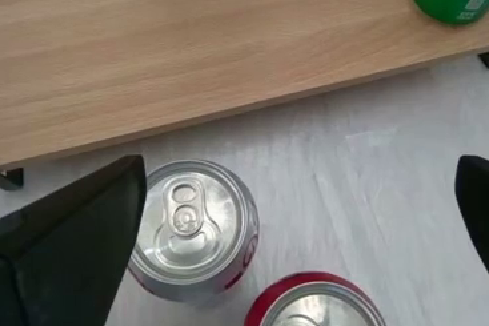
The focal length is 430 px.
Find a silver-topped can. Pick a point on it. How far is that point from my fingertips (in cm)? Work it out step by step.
Where the fingertips would meet: at (302, 180), depth: about 10.9 cm
Silver-topped can: at (313, 310), depth: about 17.8 cm
Ahead = object depth - fingertip depth = 17.8 - 10.9 = 6.9 cm
Right of the fingertips: about 1.2 cm
Down from the fingertips: about 6.6 cm
Distance = sqrt(ahead^2 + right^2 + down^2) = sqrt(6.9^2 + 1.2^2 + 6.6^2) = 9.6 cm
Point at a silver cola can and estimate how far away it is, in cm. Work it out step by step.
Pixel: (199, 234)
Opposite edges: (183, 301), (213, 163)
Size in the image = sqrt((213 - 183)^2 + (301 - 163)^2) = 141 px
Actual size: about 6.1 cm
Depth = focal length * actual size / size in the image = 430 * 6.1 / 141 = 18.6 cm
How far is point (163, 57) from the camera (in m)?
0.305
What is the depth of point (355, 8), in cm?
33.5
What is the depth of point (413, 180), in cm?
32.6
